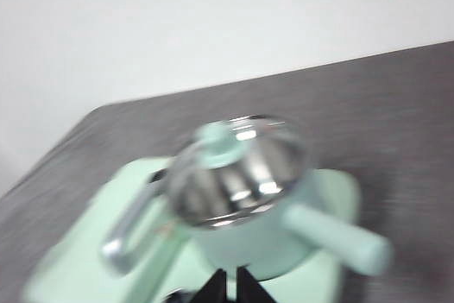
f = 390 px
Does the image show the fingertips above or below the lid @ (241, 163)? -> Below.
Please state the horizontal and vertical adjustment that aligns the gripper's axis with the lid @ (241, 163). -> Right: 1.1cm, down: 4.0cm.
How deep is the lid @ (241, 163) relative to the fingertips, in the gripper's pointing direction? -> Approximately 24.8cm.
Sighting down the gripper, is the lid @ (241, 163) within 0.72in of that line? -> No.
